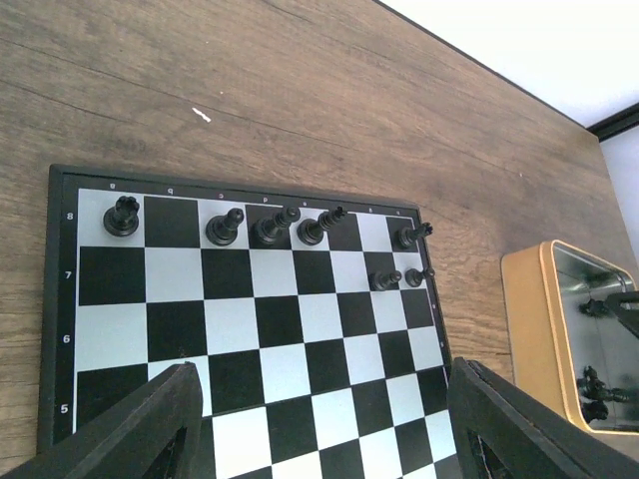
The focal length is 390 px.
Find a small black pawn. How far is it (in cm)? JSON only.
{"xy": [312, 230], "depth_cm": 27.1}
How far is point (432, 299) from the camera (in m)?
0.334
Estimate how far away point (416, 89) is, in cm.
45.1
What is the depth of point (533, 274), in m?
0.395
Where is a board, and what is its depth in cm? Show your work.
Position in the image: (324, 369)
Edges: (43, 317), (445, 337)
Span in the image = √((445 − 43)² + (337 − 317)²) = 402 px
Physical span ≈ 27.9 cm
Depth = focal length × physical span ÷ span in the image = 390 × 27.9 ÷ 402 = 27.1 cm
